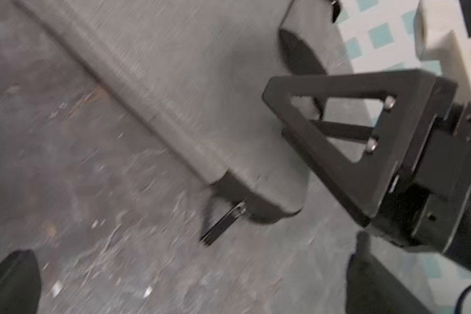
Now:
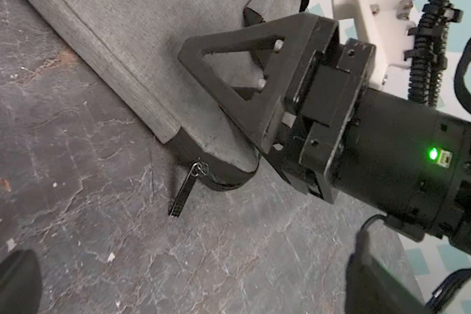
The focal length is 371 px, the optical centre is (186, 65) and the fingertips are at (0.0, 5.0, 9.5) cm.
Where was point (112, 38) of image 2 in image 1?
[159, 87]
